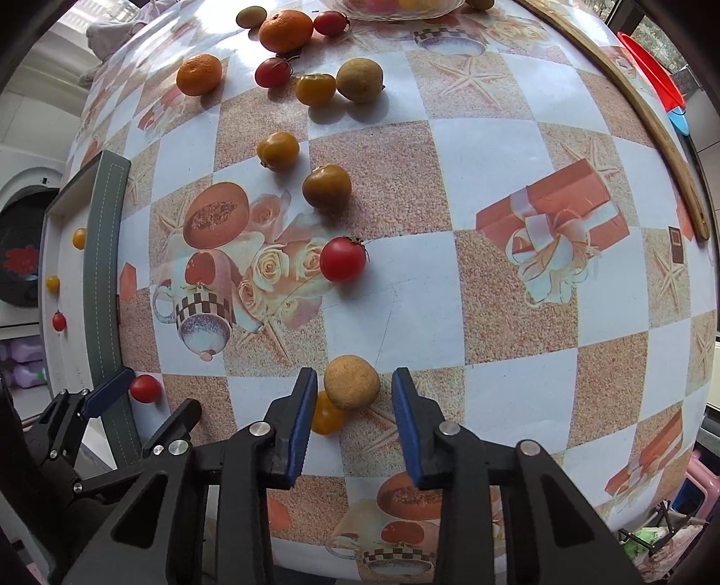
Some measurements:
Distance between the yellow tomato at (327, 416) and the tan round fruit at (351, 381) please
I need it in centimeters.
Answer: 2 cm.
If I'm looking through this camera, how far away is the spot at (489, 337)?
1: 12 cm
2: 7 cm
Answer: 1
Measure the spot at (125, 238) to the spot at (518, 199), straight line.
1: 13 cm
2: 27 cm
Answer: 2
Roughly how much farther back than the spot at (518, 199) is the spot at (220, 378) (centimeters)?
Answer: 4 cm.
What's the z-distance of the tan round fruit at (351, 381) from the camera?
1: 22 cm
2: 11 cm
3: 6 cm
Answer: 2
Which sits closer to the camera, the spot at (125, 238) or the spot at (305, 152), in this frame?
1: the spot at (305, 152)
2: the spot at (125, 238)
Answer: 1
